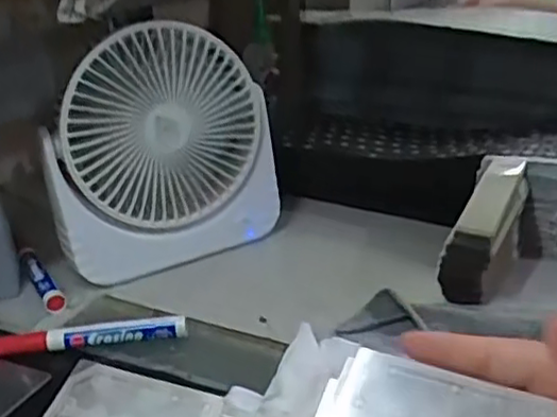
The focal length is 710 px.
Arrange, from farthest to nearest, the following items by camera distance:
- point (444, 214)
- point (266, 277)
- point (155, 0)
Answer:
point (155, 0) > point (444, 214) > point (266, 277)

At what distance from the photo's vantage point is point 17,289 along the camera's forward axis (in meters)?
0.605

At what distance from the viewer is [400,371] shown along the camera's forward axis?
1.037ft

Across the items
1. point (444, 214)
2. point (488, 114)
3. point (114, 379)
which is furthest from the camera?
point (488, 114)

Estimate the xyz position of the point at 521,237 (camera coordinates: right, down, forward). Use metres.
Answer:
(0.210, 0.025, 0.602)

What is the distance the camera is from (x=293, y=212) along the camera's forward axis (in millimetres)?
722

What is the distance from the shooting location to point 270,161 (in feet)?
2.117

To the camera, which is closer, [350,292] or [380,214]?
[350,292]

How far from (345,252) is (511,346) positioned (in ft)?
1.083

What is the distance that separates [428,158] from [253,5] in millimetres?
410

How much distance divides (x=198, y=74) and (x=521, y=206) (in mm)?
291

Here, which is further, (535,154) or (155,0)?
(155,0)

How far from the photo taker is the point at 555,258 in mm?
609

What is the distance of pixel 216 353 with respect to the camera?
1.735 feet

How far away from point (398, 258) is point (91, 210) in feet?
0.866

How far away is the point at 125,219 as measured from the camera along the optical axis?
59.9 cm

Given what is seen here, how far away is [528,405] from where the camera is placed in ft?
0.961

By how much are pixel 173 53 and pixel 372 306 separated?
25.8 centimetres

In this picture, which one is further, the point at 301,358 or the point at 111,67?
the point at 111,67

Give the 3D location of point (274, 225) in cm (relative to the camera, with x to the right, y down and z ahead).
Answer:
(-0.3, 1.6, 67.9)

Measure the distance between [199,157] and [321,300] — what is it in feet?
0.530

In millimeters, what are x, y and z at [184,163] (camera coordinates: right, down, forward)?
(-80, -38, 610)

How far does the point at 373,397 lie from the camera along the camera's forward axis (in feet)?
1.029
